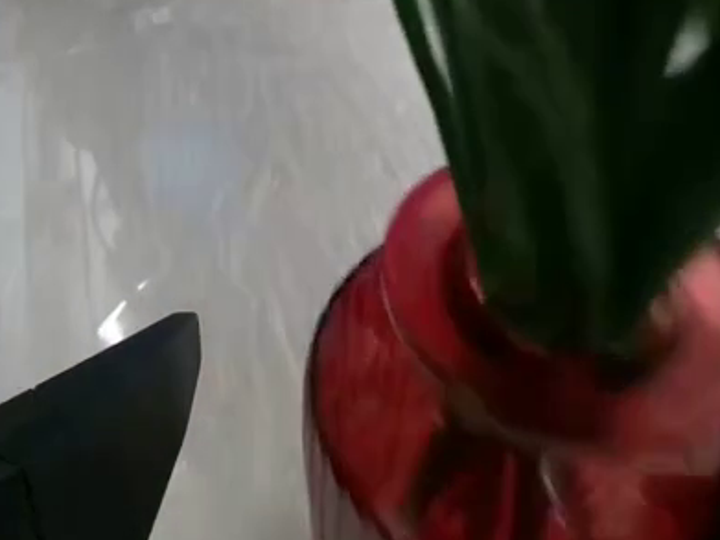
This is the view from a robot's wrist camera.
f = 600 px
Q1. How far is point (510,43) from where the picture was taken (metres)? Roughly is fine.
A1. 0.05 metres

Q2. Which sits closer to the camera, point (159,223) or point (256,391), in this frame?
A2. point (256,391)

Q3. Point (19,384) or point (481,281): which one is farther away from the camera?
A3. point (19,384)

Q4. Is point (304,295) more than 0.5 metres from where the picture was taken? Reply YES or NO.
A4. NO

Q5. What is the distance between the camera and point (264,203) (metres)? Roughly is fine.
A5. 0.25 metres

